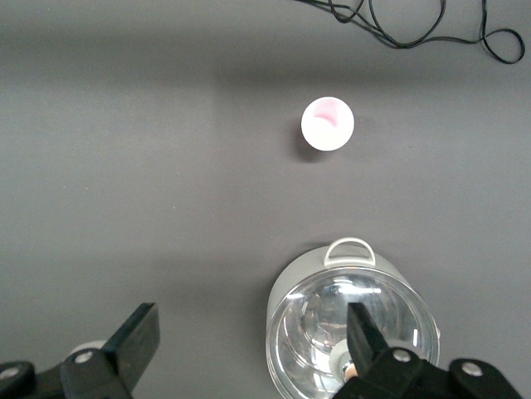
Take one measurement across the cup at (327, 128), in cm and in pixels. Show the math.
Physical size ≈ 7.7 cm
Endpoints: (327, 96), (327, 150)
Apparent size = 150 - 96 = 54 px
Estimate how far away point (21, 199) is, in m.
0.58
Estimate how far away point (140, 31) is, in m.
0.55
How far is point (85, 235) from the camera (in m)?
0.58
